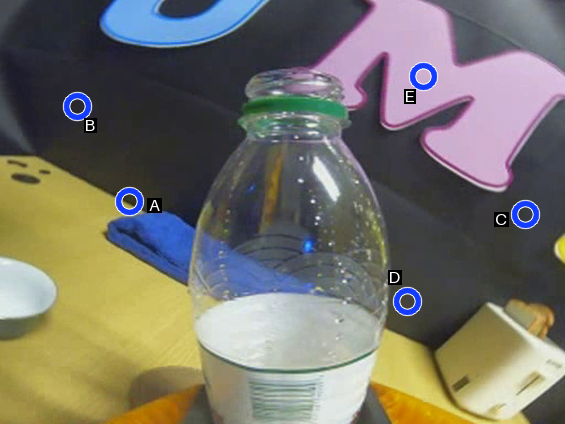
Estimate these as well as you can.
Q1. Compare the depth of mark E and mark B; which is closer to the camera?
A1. mark E

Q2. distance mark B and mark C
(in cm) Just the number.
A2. 89

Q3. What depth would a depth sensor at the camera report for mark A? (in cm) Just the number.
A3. 72

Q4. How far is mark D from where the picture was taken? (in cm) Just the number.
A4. 63

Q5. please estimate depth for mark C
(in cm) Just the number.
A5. 54

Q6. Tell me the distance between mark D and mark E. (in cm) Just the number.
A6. 46

